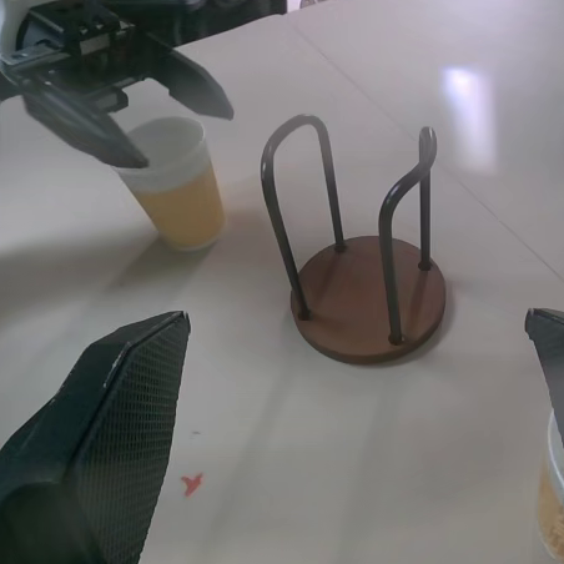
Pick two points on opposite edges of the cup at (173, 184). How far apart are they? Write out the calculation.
Physical size ≈ 6.1 cm
Endpoints: (133, 194), (213, 175)
Size in the image = sqrt((213 - 133)^2 + (194 - 175)^2) = 82 px
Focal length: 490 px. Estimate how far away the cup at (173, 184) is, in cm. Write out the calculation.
Distance from the camera = focal length * physical size / size in the image = 490 * 6.1 / 82 = 36.5 cm
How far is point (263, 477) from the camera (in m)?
0.265
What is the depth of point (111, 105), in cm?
27.8
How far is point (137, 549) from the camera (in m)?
0.073
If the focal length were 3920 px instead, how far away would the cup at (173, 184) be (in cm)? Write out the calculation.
Distance from the camera = focal length * physical size / size in the image = 3920 * 6.1 / 82 = 291.6 cm
